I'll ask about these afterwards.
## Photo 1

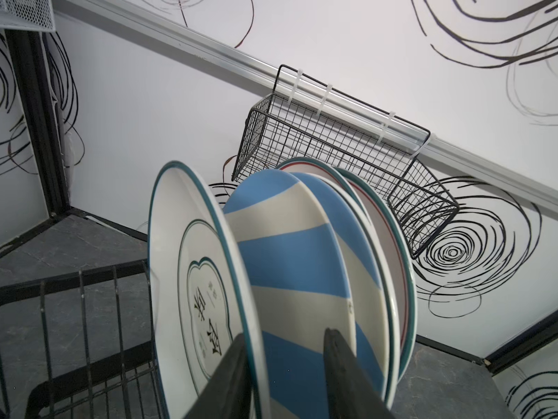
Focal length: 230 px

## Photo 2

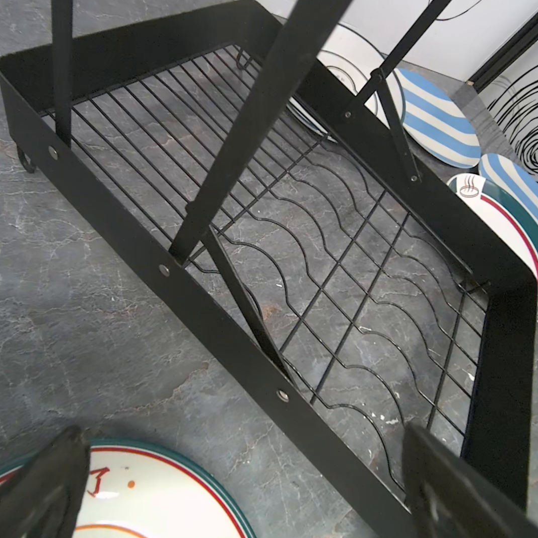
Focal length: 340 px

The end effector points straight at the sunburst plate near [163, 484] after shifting 4 cm left and 10 cm down.
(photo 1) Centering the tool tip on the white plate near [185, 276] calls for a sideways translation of 7 cm left.
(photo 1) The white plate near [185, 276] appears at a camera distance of 17 cm.
